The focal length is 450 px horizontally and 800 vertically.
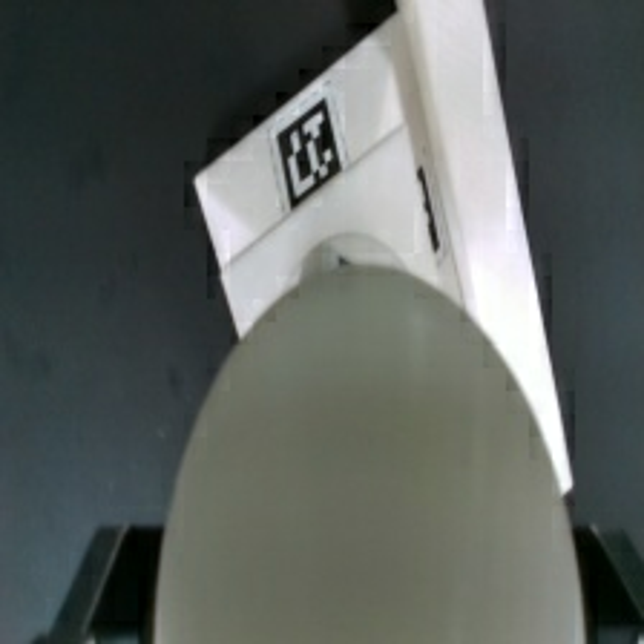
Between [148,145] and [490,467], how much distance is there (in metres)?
0.154

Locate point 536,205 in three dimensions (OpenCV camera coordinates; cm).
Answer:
(8.6, -2.6, 18.7)

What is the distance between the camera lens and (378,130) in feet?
0.549

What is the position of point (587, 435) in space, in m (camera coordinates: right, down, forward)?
(0.117, 0.030, 0.205)

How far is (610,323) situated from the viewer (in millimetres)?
196

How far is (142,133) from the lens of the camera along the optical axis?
7.04 inches

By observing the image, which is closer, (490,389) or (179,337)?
(490,389)

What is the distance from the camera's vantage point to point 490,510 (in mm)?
68

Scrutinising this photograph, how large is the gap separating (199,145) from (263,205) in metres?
0.033

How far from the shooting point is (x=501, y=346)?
16.4cm

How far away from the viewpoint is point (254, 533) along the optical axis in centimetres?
6.7

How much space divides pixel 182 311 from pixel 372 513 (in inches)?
5.57

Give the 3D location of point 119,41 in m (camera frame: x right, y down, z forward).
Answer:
(-0.079, -0.059, 0.173)

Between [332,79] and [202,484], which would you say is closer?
[202,484]

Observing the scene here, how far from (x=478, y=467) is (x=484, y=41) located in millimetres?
104

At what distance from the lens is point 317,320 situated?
0.073 meters

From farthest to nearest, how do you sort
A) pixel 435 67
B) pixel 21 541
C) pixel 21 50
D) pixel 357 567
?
pixel 21 541 > pixel 21 50 > pixel 435 67 > pixel 357 567

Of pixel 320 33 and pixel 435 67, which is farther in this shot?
pixel 320 33

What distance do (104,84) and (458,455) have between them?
0.162 m

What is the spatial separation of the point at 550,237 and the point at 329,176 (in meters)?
0.095

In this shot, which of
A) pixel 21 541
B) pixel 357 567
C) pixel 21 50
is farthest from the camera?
pixel 21 541

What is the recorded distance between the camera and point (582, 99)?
181mm

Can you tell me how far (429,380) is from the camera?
0.234 feet
